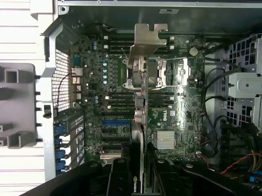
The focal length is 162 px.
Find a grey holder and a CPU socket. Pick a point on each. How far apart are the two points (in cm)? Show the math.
Grey holder: pixel (16, 106), depth ~ 39.5 cm
CPU socket: pixel (162, 74), depth ~ 36.9 cm
Difference across the image ~ 36.3 cm
Depth difference = 39.5 - 36.9 = 2.6 cm
Distance = sqrt(difference across the image**2 + depth difference**2) = sqrt(36.3**2 + 2.6**2) = 36.4 cm
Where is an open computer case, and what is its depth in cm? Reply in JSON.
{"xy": [123, 8], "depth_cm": 23.3}
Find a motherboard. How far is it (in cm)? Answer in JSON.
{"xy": [180, 106], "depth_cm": 38.5}
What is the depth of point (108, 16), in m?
0.270
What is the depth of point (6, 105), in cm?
39.4
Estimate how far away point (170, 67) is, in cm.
37.7
